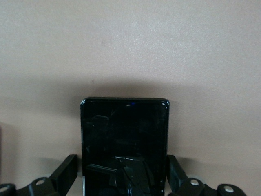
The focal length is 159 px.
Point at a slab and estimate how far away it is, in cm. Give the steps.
Location: (124, 130)
Edges: (81, 146), (167, 146)
Size in the image = 167 - 81 = 86 px
Physical size ~ 6.9 cm
Depth = focal length * physical size / size in the image = 159 * 6.9 / 86 = 12.8 cm
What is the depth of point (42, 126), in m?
0.14
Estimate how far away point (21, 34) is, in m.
0.12
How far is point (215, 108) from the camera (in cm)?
13.1
